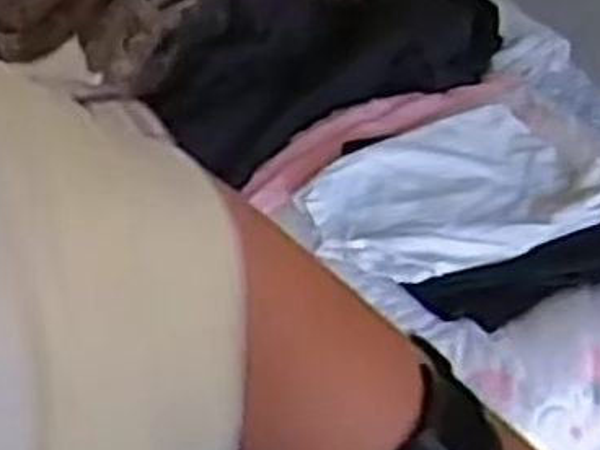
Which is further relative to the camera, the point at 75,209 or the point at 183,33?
the point at 183,33

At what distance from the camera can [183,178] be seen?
1.004 feet

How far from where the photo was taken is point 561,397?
1.194 m

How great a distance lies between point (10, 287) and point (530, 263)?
40.84 inches

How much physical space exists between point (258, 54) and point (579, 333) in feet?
1.651

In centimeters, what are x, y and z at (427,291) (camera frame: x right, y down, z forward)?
(13.3, 6.8, 121.8)

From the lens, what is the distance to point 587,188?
1368 millimetres

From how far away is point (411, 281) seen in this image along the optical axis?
122.9 cm

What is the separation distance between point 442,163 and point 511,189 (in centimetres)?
8.4

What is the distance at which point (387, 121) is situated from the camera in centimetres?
138.4

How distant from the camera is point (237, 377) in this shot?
314mm

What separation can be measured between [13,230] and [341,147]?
3.602 feet

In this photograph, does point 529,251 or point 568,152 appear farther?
point 568,152

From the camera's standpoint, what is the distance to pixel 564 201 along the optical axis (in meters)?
1.352

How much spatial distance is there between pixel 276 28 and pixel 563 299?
533 millimetres

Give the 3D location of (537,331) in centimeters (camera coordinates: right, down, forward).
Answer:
(24.2, 10.9, 120.6)

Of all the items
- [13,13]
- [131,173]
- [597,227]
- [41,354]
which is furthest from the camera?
[13,13]

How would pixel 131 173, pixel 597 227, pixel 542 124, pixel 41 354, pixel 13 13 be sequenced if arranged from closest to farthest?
pixel 41 354
pixel 131 173
pixel 597 227
pixel 542 124
pixel 13 13

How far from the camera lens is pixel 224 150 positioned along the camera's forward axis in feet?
4.554

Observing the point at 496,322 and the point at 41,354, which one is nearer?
the point at 41,354

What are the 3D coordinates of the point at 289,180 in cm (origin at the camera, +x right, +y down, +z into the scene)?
(-1.3, -5.2, 133.6)

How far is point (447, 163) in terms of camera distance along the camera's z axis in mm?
1371

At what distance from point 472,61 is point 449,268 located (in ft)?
1.430
